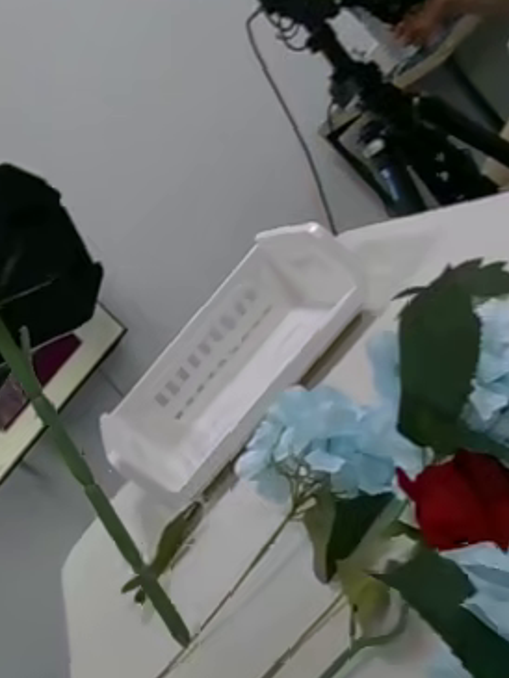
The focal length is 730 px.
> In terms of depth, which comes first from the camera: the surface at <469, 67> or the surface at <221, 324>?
The surface at <221, 324>.
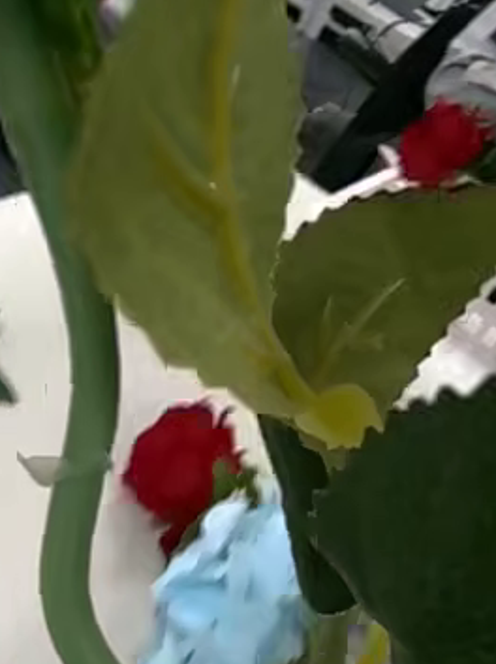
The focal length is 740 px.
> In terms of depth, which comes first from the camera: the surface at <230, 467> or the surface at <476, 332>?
The surface at <230, 467>.
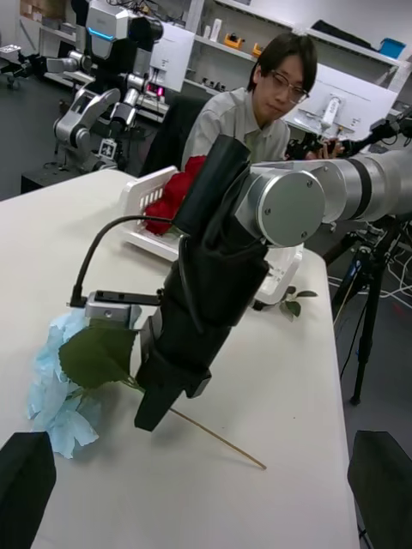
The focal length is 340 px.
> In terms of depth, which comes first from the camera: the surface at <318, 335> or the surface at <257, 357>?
The surface at <257, 357>.
